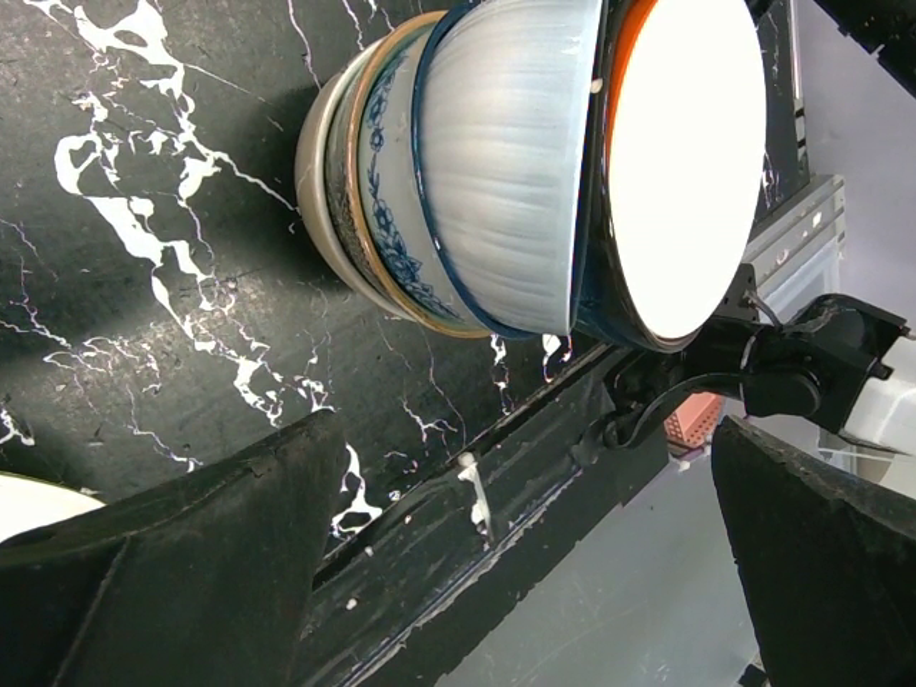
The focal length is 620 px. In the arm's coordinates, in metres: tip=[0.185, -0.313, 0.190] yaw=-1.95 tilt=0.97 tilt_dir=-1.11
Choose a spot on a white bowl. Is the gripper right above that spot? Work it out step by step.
White bowl: pixel (510, 70)
Going straight down, the gripper lands at: (253, 327)
Gap right in the image ≈ 0.021 m
Gap up in the image ≈ 0.087 m
Image right, in the arm's axes = (cos(yaw), sin(yaw)) = (cos(-1.95), sin(-1.95)) = (-0.370, -0.929)
Image up, in the arm's axes = (-sin(yaw), cos(yaw)) = (0.929, -0.370)
Move = gap right × image right + gap up × image up = 0.021 × (-0.370, -0.929) + 0.087 × (0.929, -0.370) = (0.073, -0.052) m
New position = tip + move = (0.185, -0.313) + (0.073, -0.052) = (0.258, -0.365) m
Distance to move = √(0.073² + (-0.052)²) = 0.090 m
Lined up (within 0.02 m)? 0.090 ≥ 0.02, so no
